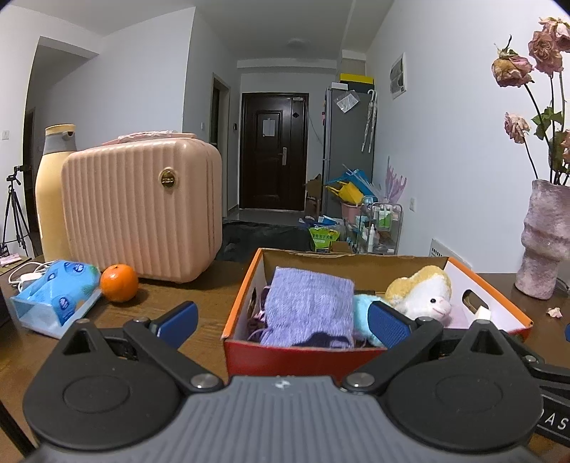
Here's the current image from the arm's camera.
Operator: which one closer to camera, the point at column 270, row 157 or the table at column 200, row 296?
Robot: table at column 200, row 296
Operator: Straight-line distance, the point at column 270, row 157 to the table at column 200, row 296 in cm? Number only.
Robot: 443.6
Operator: I need to know: is the point at column 304, row 308 nearer the camera than the point at column 352, row 199 is? (yes/no)
Robot: yes
Operator: Estimate depth: the point at column 143, row 40. Use cm. Number only.
Robot: 205.7
Operator: Distance from camera: which is greater, the point at column 315, row 364 or the point at column 67, row 211?
Robot: point at column 67, row 211
Operator: Find the depth of the point at column 420, row 194. Use cm. Number only.
Robot: 155.8
Operator: dist the point at column 67, row 211 to the point at column 315, row 364 in cm? Number only.
Robot: 49.1
